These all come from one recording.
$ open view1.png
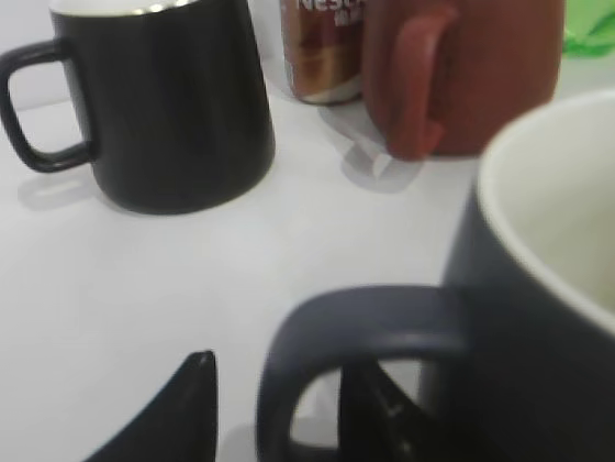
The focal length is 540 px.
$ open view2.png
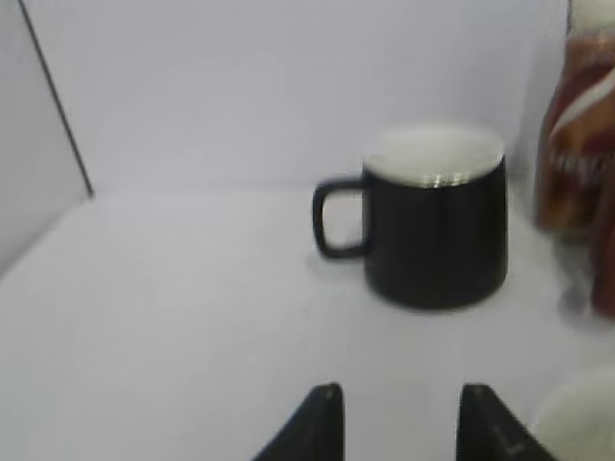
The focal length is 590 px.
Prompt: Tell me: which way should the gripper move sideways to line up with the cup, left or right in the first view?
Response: left

